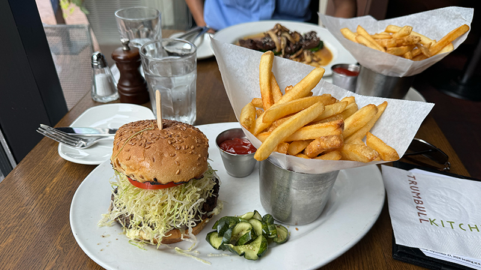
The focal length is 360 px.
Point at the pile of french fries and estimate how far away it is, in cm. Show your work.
Pixel: (311, 121)
Opposite edges: (248, 103), (397, 152)
Size in the image = √((397 - 248)² + (152 - 103)²) = 157 px
Real size ≈ 14.7 cm
Distance = focal length · real size / size in the image = 360 · 14.7 / 157 = 33.7 cm
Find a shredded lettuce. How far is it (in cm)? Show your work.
Pixel: (160, 207)
Opposite edges: (103, 215), (221, 203)
Size in the image = √((221 - 103)² + (215 - 203)²) = 119 px
Real size ≈ 11.9 cm
Distance = focal length · real size / size in the image = 360 · 11.9 / 119 = 36.0 cm
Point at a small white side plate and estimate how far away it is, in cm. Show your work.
Pixel: (104, 121)
Opposite edges: (67, 159), (140, 105)
Size in the image = √((140 - 67)² + (159 - 105)²) = 91 px
Real size ≈ 13.2 cm
Distance = focal length · real size / size in the image = 360 · 13.2 / 91 = 52.2 cm
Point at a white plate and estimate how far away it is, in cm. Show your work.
Pixel: (291, 26)
Opposite edges: (216, 32), (356, 61)
Size in the image = √((356 - 216)² + (61 - 32)²) = 143 px
Real size ≈ 32.1 cm
Distance = focal length · real size / size in the image = 360 · 32.1 / 143 = 80.8 cm
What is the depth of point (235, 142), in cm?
45.9
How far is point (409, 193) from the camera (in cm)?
41.3
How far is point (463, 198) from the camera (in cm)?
40.3
